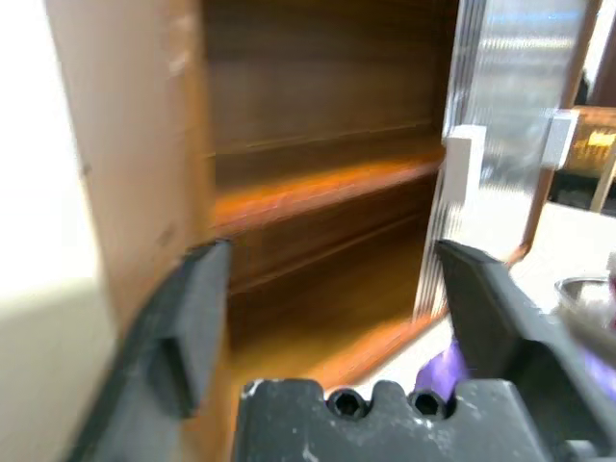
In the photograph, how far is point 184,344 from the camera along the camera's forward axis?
7.7 cm

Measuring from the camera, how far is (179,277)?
89 millimetres

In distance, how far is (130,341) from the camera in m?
0.073

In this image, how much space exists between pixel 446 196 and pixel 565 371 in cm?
25.6

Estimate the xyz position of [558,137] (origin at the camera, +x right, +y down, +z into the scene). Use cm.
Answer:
(28.1, -10.8, 42.1)

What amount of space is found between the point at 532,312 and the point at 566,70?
1.424 ft

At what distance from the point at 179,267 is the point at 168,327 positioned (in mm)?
22

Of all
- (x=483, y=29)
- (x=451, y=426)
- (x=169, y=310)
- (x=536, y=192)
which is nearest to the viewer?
(x=451, y=426)

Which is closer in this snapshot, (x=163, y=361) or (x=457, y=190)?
(x=163, y=361)

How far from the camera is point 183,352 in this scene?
7.6 centimetres

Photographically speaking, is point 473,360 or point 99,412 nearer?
point 99,412

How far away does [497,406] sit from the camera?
6.0 cm

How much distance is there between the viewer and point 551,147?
1.405 ft

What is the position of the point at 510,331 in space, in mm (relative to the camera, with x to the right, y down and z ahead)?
(41, 20, 76)

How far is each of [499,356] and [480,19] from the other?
0.871ft

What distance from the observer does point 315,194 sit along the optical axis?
0.223 meters

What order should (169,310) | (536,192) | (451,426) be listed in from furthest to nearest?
(536,192), (169,310), (451,426)

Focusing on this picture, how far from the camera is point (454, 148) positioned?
11.21 inches

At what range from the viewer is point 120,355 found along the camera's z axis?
71 mm

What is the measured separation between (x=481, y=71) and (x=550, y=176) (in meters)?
0.258

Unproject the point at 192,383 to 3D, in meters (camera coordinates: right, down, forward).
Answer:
(-0.024, 0.032, 0.080)

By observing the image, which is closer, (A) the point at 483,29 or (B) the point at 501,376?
(B) the point at 501,376

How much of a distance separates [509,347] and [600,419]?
1.8 centimetres
